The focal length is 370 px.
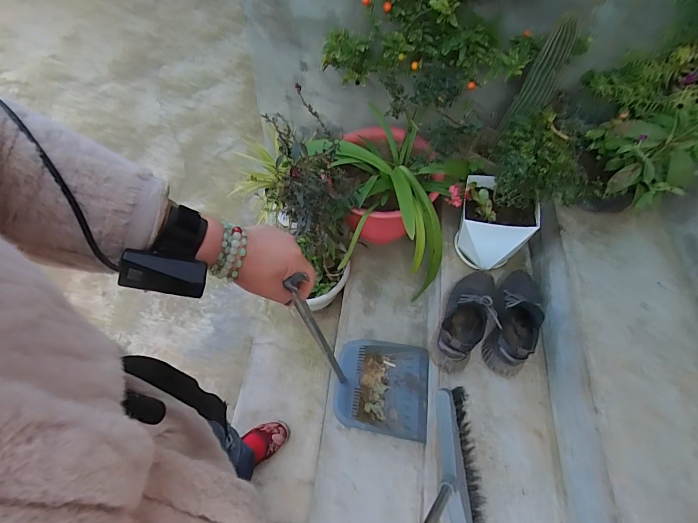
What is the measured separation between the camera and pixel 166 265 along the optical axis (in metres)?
0.333

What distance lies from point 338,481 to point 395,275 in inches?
23.68

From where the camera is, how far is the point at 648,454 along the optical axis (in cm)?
64.4

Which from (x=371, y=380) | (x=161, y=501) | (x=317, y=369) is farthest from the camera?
(x=317, y=369)

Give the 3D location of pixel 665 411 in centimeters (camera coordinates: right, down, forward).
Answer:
(58.0, 27.5, 68.0)

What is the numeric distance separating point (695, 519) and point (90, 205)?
95.4cm

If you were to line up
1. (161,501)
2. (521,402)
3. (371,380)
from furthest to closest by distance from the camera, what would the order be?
1. (371,380)
2. (521,402)
3. (161,501)

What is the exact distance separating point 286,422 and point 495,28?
4.015 ft

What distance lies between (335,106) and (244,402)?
1012 millimetres

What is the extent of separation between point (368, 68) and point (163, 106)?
184.1cm

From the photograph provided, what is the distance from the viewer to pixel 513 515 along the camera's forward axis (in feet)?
2.416

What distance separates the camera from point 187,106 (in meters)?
2.301

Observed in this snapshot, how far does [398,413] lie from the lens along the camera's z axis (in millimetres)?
956

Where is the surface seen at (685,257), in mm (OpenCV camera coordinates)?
(749, -9, 827)

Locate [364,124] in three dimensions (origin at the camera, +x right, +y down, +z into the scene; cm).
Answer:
(5.1, -45.7, 123.9)

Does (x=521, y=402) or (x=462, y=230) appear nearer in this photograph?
(x=521, y=402)

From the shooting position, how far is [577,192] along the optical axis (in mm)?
797

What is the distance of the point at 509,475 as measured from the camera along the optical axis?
77.9 centimetres

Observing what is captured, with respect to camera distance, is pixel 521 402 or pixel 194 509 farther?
pixel 521 402

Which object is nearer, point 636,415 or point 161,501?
point 161,501

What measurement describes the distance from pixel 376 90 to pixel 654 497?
43.86 inches

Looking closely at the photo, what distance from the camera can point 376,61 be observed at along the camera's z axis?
0.995 meters

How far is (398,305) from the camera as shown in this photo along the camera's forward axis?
45.23 inches
